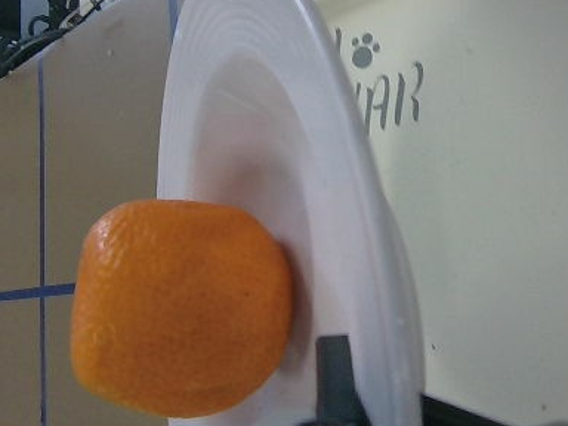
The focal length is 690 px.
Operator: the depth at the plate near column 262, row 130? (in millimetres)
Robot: 212 mm from the camera.
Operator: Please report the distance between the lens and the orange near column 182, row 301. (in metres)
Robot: 0.197 m or so.
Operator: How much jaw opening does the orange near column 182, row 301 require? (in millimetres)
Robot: Roughly 63 mm.
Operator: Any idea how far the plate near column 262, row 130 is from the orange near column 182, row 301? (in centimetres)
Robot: It's about 5.5 cm.
